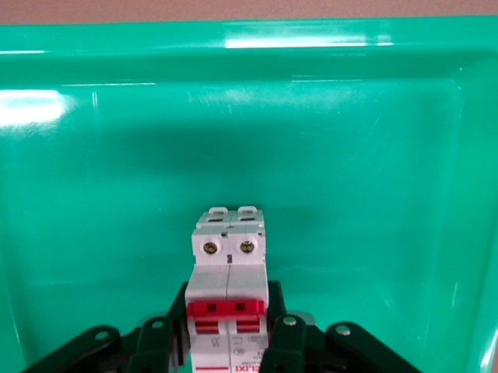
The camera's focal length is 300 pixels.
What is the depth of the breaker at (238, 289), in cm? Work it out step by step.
Actual size ≈ 3.7 cm
Edges: (186, 289), (268, 289)
Apparent size = 268 - 186 = 82 px
Depth = focal length · actual size / apparent size = 300 · 3.7 / 82 = 13.5 cm
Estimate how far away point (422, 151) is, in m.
0.178
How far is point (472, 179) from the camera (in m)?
0.167
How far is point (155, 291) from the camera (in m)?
0.205
